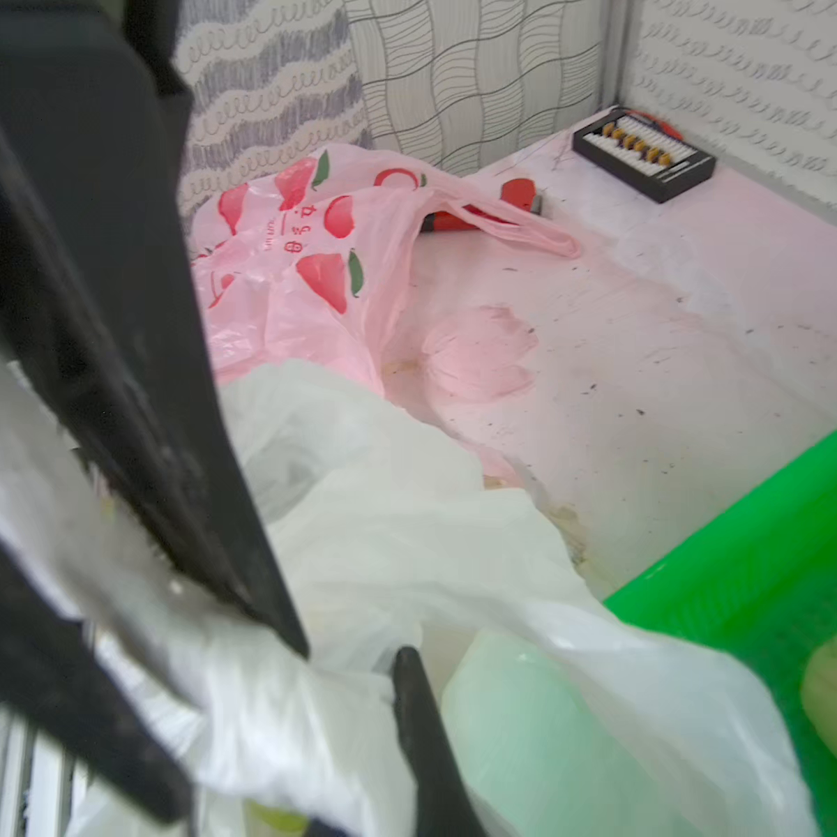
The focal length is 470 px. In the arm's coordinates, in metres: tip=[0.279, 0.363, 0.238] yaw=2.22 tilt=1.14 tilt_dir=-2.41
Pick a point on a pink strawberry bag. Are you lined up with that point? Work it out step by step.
Pink strawberry bag: pixel (304, 239)
Spot straight below the gripper: (451, 760)
Offset right in the image ≈ -0.095 m
Offset up in the image ≈ 0.341 m
Image right, in the arm's axes = (cos(yaw), sin(yaw)) = (cos(2.22), sin(2.22)) = (-0.605, 0.797)
Image up, in the arm's axes = (-sin(yaw), cos(yaw)) = (-0.797, -0.605)
Move = offset right × image right + offset up × image up = -0.095 × (-0.605, 0.797) + 0.341 × (-0.797, -0.605) = (-0.214, -0.282) m
Target = tip + move = (0.279, 0.363) + (-0.214, -0.282) = (0.065, 0.081) m
Distance to move = √((-0.214)² + (-0.282)²) = 0.354 m
Lined up (within 0.02 m)? 0.354 ≥ 0.02, so no
